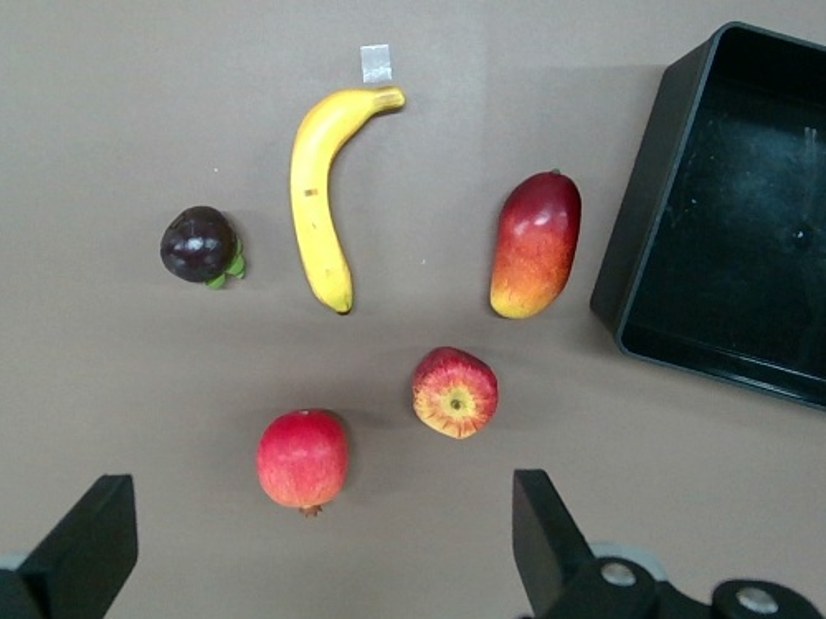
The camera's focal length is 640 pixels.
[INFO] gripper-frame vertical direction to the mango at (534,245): up
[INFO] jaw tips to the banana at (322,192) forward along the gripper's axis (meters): 0.35
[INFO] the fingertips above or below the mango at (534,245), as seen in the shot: below
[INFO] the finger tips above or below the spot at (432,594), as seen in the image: above
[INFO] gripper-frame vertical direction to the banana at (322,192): up
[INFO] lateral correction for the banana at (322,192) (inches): left: 1
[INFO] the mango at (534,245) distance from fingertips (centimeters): 36
